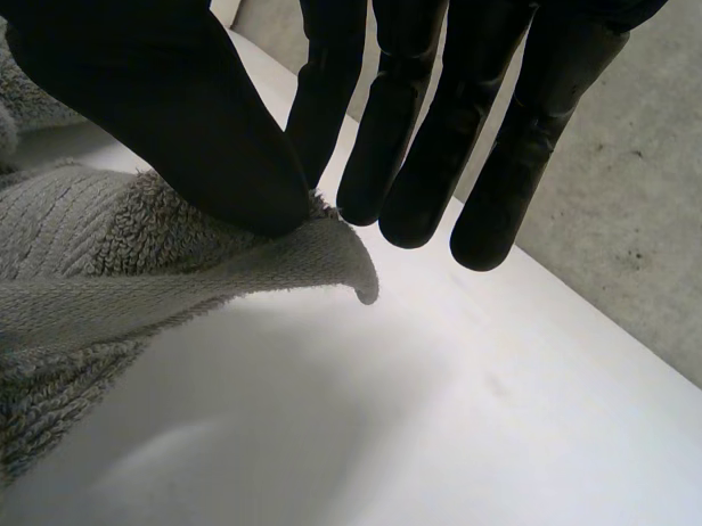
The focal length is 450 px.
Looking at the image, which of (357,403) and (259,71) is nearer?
(357,403)

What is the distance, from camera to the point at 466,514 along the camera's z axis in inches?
10.37

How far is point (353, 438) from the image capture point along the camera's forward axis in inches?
10.72

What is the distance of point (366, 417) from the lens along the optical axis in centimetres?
28.8

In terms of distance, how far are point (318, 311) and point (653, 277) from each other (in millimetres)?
415

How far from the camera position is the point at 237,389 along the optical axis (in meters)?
0.260

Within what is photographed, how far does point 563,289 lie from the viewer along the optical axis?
21.56 inches

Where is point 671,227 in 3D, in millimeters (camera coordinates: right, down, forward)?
(359, -40, 505)

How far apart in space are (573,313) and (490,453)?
26.6 centimetres

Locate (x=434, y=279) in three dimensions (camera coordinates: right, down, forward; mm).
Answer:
(81, 16, 439)

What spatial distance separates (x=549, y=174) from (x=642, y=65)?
14.9 centimetres

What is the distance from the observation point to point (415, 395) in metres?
0.318

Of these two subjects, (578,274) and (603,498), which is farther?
(578,274)

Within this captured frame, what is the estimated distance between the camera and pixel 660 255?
51.4cm

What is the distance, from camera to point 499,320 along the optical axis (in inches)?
17.03

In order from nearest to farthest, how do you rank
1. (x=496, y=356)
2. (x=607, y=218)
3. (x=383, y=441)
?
(x=383, y=441), (x=496, y=356), (x=607, y=218)

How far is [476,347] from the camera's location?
1.270 ft

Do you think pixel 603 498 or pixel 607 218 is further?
pixel 607 218

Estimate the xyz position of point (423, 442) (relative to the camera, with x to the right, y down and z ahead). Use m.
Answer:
(0.047, 0.116, 0.291)

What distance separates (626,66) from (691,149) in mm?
117

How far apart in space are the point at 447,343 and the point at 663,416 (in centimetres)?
23.9

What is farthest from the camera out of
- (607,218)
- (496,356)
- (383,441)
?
(607,218)

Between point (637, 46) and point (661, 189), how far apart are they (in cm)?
16.3
